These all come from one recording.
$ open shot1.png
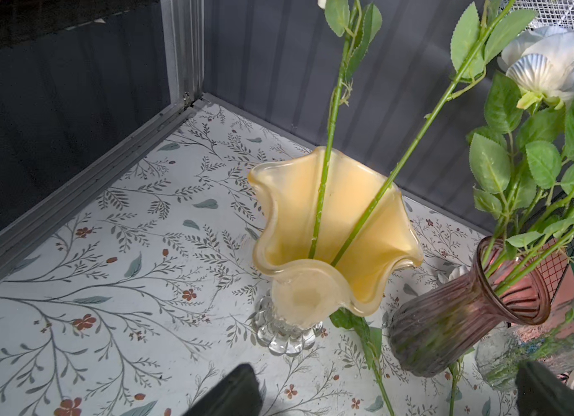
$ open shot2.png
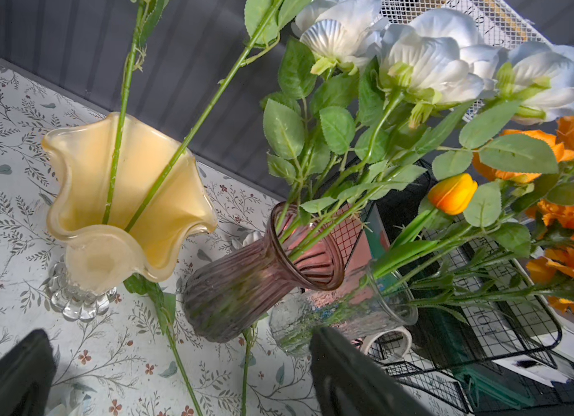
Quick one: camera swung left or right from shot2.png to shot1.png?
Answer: left
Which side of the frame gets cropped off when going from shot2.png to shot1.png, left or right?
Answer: right
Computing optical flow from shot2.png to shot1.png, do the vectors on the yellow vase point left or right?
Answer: right
